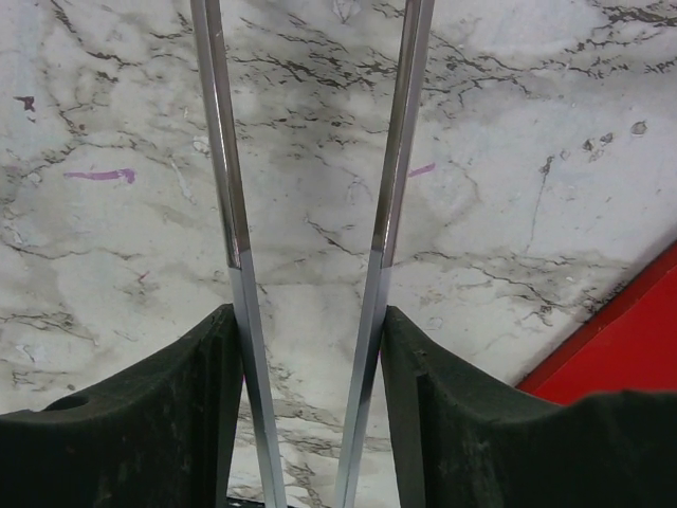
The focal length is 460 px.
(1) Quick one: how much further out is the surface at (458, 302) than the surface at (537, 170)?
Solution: About 3.1 cm.
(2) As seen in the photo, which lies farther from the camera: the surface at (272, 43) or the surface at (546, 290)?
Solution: The surface at (546, 290).
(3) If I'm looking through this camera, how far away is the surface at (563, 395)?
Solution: About 24.6 cm.
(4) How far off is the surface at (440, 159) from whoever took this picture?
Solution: About 17.8 cm.
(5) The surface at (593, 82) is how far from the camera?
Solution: About 16.7 cm.
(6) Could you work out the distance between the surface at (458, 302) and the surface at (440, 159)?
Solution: About 7.1 cm.
